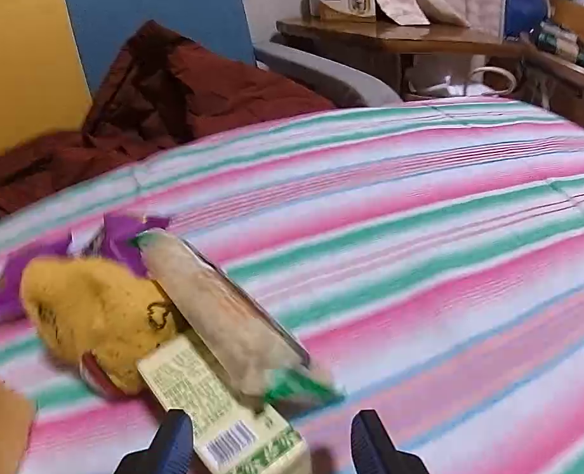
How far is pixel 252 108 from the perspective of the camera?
0.604 meters

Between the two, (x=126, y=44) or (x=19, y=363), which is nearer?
(x=19, y=363)

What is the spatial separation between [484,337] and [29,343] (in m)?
0.254

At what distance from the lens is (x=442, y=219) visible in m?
0.252

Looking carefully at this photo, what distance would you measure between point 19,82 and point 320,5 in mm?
781

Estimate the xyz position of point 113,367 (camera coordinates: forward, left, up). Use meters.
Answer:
(0.140, 0.073, -0.051)

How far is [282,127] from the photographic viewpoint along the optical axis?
1.253 feet

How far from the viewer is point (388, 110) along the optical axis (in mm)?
418

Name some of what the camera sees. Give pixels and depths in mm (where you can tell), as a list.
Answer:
- yellow plush toy (96, 309): 141 mm
- green-printed carton (229, 424): 115 mm
- long wrapped packet (226, 315): 137 mm
- purple wrapper (121, 239)

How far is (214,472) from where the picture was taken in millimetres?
102

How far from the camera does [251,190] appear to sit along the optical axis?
0.958 feet

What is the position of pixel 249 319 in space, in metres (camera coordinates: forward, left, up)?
(0.135, 0.015, -0.029)

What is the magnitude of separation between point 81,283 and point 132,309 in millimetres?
27

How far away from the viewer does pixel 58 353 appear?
151 millimetres

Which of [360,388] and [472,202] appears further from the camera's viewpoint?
[472,202]

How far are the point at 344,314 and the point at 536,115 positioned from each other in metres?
0.449

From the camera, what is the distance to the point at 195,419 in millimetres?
118

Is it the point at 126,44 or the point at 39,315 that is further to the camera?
the point at 126,44
